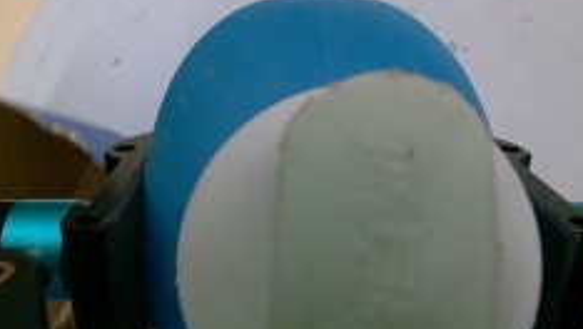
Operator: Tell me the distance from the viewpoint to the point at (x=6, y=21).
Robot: approximately 47.7cm
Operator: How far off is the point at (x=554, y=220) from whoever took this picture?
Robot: approximately 8.8cm
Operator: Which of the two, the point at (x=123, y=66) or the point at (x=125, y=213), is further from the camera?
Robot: the point at (x=123, y=66)
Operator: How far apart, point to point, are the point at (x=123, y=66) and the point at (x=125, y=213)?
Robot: approximately 40.0cm
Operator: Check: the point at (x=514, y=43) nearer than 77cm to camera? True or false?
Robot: true
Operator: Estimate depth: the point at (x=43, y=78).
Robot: approximately 46.4cm
